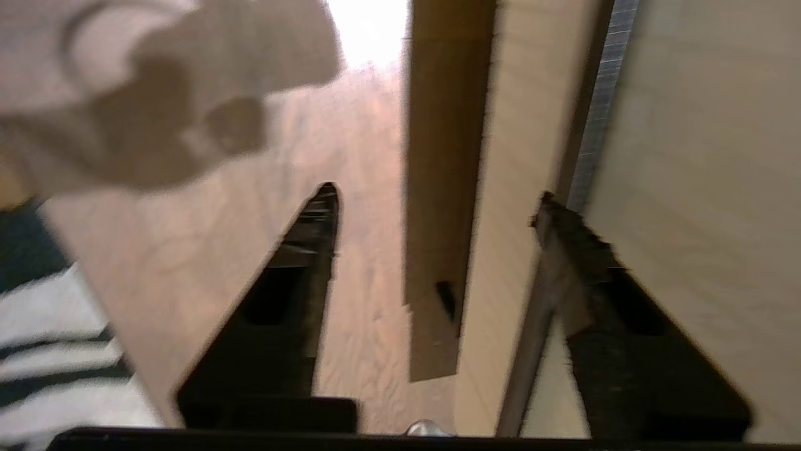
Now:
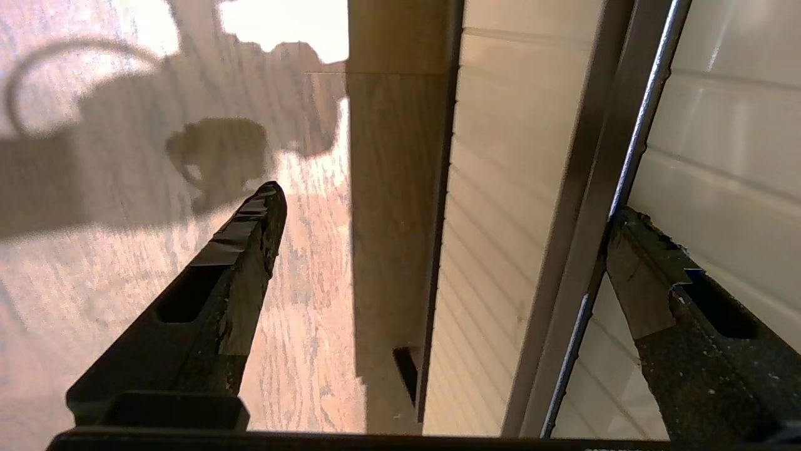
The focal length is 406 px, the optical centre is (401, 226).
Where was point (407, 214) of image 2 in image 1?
[450, 162]
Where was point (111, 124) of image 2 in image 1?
[221, 86]
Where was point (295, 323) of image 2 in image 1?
[353, 255]
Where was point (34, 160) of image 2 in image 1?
[166, 115]
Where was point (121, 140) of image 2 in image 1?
[228, 99]
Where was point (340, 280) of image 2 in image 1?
[392, 218]
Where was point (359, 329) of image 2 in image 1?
[407, 263]
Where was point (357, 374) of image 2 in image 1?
[404, 303]
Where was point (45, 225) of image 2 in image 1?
[170, 167]
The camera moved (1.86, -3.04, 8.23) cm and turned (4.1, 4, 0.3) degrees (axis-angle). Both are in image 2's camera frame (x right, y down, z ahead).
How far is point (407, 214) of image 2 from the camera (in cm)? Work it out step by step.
In image 1: (450, 162)
Lens distortion: small
Without the rotation = (450, 162) rotated by (-4.1, -4, -0.3) degrees = (421, 192)
Disparity in y = 192 - 214 = -22 px
Pixels from centre = 192 - 226 = -34 px
Depth = (focal length * move down - pixels from centre * move ahead) / disparity = (406 * (-3.04) - (-34) * 8.23) / (-22) = (-1234.24 - (-279.82)) / (-22) = -954.42 / (-22) = 43.4 cm
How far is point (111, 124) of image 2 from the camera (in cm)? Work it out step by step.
In image 1: (221, 86)
Lens distortion: small
Without the rotation = (221, 86) rotated by (-4.1, -4, -0.3) degrees = (190, 115)
Disparity in x = 190 - 111 = 79 px
Pixels from centre = 190 - 401 = -211 px
Depth = (focal length * move right - pixels from centre * move ahead) / disparity = (406 * 1.86 - (-211) * 8.23) / 79 = (755.16 - (-1736.53)) / 79 = 2491.69 / 79 = 31.5 cm
